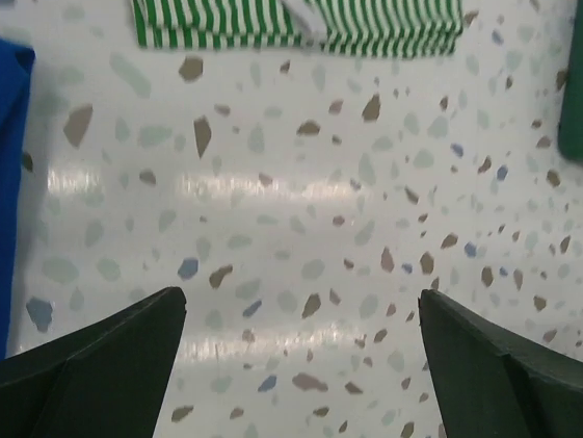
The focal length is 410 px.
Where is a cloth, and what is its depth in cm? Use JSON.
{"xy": [8, 61], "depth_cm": 19.9}
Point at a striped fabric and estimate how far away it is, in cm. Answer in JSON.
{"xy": [390, 17], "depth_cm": 31.6}
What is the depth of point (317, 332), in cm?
31.3
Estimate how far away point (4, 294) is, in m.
0.219
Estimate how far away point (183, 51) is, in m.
0.269
